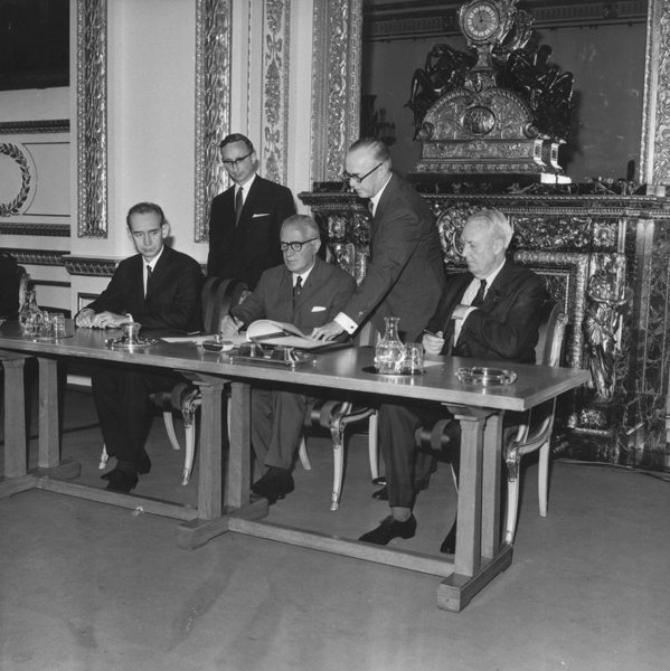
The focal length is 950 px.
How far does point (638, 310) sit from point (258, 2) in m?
2.76

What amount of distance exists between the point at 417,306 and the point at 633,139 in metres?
4.38

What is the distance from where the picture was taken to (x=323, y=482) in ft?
14.5

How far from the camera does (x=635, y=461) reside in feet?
15.9

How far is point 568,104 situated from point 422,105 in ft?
2.76

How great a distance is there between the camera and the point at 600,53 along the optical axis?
7.59 m

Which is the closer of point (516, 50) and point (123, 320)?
point (123, 320)

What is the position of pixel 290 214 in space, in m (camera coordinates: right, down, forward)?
(-0.23, -0.63, 4.91)

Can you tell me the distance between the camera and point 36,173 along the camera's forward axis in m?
6.88

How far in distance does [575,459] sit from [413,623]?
237 centimetres

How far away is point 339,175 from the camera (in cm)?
549

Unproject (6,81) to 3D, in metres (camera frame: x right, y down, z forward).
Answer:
(-2.38, -1.84, 6.88)

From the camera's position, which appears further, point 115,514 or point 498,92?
point 498,92

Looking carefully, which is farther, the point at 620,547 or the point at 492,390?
the point at 620,547

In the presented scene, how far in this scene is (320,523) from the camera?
12.4 feet

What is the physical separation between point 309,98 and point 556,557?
3.19m

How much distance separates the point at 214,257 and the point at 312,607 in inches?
98.4

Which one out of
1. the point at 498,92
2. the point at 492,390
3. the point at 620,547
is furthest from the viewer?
the point at 498,92

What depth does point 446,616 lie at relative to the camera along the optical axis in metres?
2.88

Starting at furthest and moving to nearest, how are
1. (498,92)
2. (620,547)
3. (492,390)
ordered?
1. (498,92)
2. (620,547)
3. (492,390)

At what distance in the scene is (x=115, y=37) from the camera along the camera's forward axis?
585 centimetres

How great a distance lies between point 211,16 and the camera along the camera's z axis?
5535 mm

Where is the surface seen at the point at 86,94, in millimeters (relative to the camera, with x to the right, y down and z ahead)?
(-1567, -1521, 6004)
